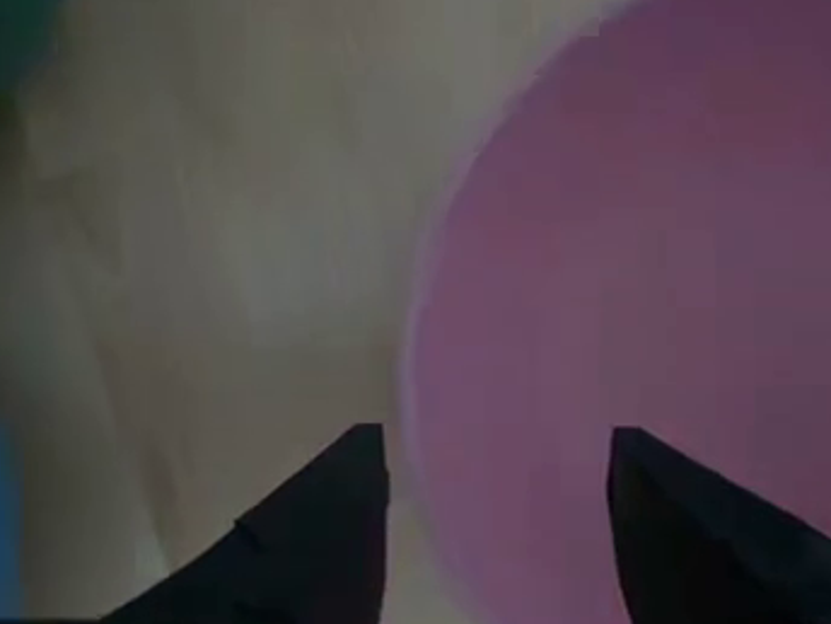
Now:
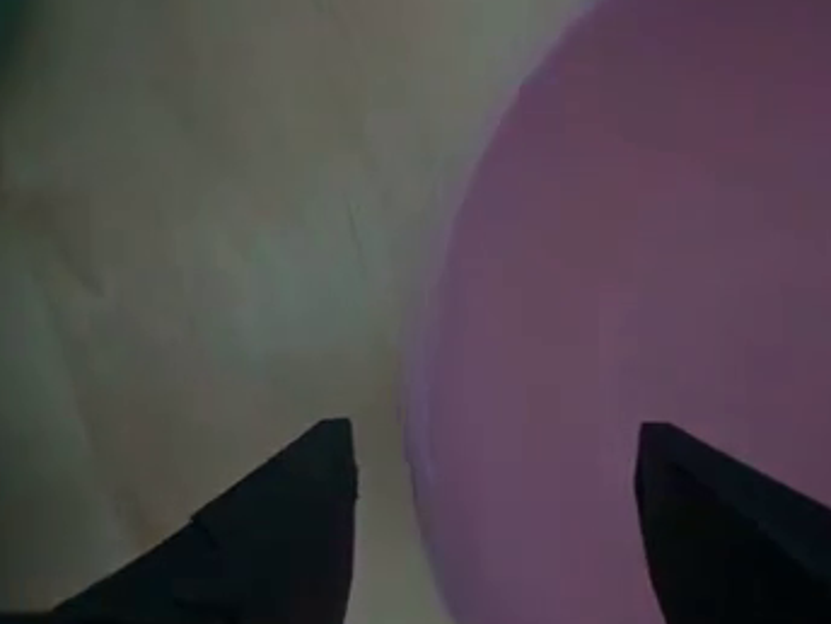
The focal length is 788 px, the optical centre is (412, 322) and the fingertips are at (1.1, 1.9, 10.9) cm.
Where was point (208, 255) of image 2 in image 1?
[218, 241]
